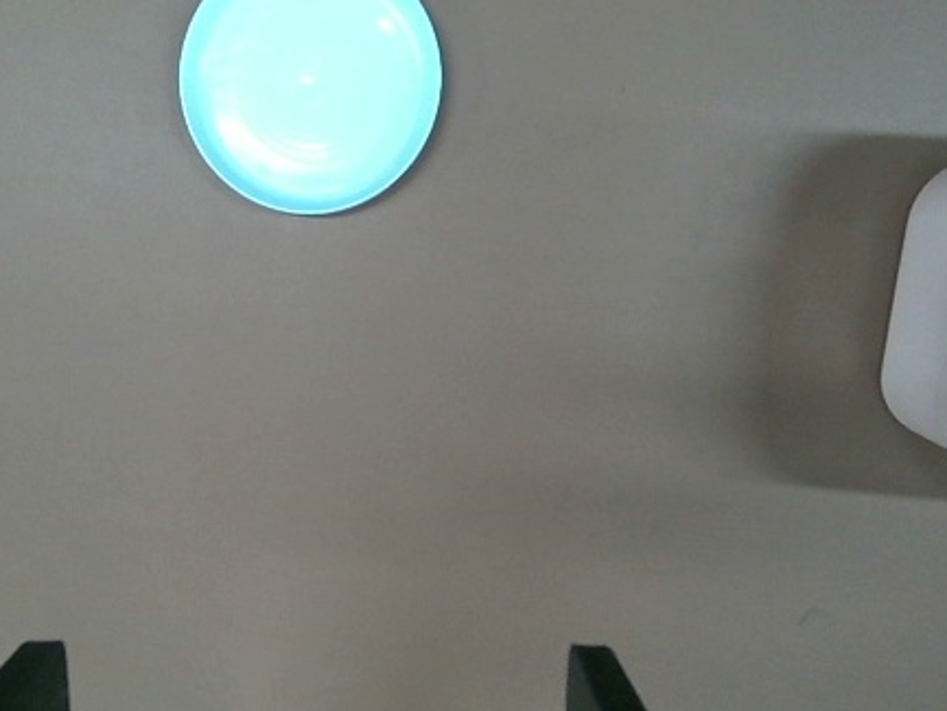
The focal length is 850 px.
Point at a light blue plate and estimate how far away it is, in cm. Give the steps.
Position in the image: (311, 51)
Edge pixels: (180, 77), (440, 77)
Apparent size = 440 - 180 = 260 px
Actual size ≈ 18.4 cm
Distance from the camera = focal length × actual size / apparent size = 850 × 18.4 / 260 = 60.2 cm
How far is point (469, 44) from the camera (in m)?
0.600
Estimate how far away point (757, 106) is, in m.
0.595
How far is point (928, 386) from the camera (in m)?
0.538
